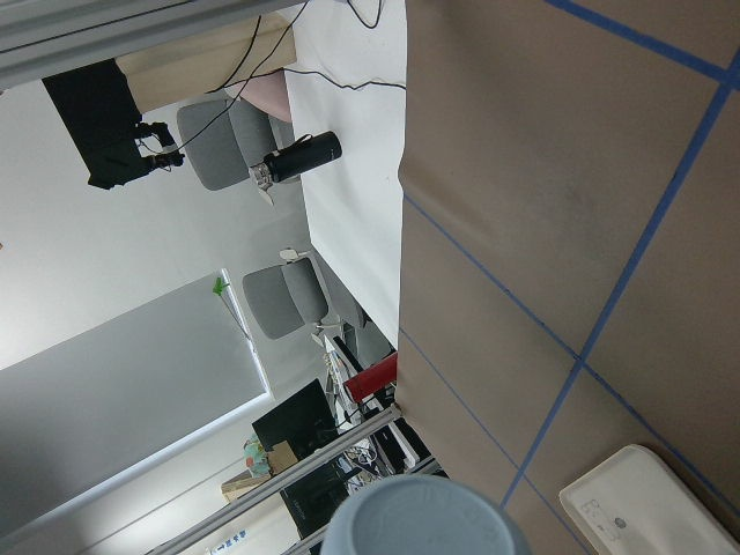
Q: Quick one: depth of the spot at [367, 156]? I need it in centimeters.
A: about 122.9 cm
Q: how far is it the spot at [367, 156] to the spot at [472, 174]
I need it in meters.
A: about 0.543 m
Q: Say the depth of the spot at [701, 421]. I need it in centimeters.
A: about 56.6 cm
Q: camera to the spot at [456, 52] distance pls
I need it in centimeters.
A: about 64.1 cm
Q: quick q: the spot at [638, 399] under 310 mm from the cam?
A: no
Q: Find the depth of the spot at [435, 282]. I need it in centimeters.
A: about 96.5 cm
